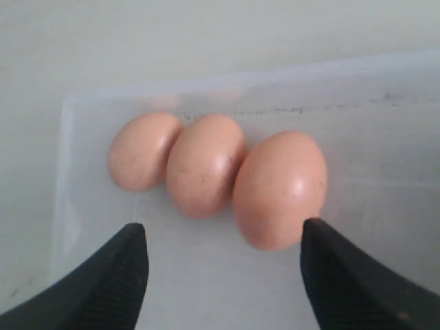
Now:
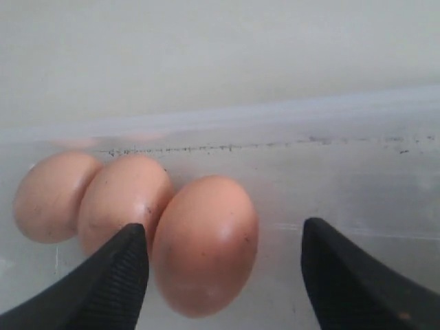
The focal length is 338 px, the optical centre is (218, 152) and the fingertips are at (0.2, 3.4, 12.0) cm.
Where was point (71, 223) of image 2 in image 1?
[159, 174]
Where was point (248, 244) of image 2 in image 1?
[321, 187]
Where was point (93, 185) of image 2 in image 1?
[182, 139]
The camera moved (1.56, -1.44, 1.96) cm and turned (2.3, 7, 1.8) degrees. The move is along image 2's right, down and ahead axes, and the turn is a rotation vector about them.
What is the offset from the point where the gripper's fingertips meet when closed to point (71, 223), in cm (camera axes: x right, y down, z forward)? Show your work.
Match in image 1: (159, 174)
Lens distortion: small
With the camera's turn undone = (159, 174) rotated by (-2.3, -7, -1.8) degrees = (116, 191)
Disparity in x = 116 - 71 = 45 px
Pixels from centre = 116 - 218 = -102 px
Depth = (focal length · move right - pixels from centre · move ahead) / disparity = (338 · 1.56 - (-102) · 1.96) / 45 = (527.28 - (-199.92)) / 45 = 727.2 / 45 = 16.2 cm
Right of the camera = (x - centre x) · depth / focal length = (71 - 218) · 16.2 / 338 = -7.0 cm
Down from the camera = (y - centre y) · depth / focal length = (223 - 152) · 16.2 / 338 = 3.4 cm
Offset = (right, down, depth) - fingertips = (-7.0, 3.4, 16.2) - (0.2, 3.4, 12.0) = (-7.2, 0.0, 4.2) cm
Between the fingers? no
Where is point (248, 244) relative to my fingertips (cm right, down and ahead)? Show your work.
Match in image 1: (321, 187)
Lens distortion: small
With the camera's turn undone = (321, 187) rotated by (-2.3, -7, -1.8) degrees = (279, 197)
Disparity in y = 197 - 244 = -47 px
Pixels from centre = 197 - 152 = 45 px
Depth = (focal length · move down - pixels from centre · move ahead) / disparity = (338 · (-1.44) - 45 · 1.96) / (-47) = (-486.72 - 88.2) / (-47) = -574.92 / (-47) = 12.2 cm
Right of the camera = (x - centre x) · depth / focal length = (248 - 218) · 12.2 / 338 = 1.1 cm
Down from the camera = (y - centre y) · depth / focal length = (244 - 152) · 12.2 / 338 = 3.3 cm
Offset = (right, down, depth) - fingertips = (1.1, 3.3, 12.2) - (0.2, 3.4, 12.0) = (0.9, -0.1, 0.2) cm
Between the fingers? yes
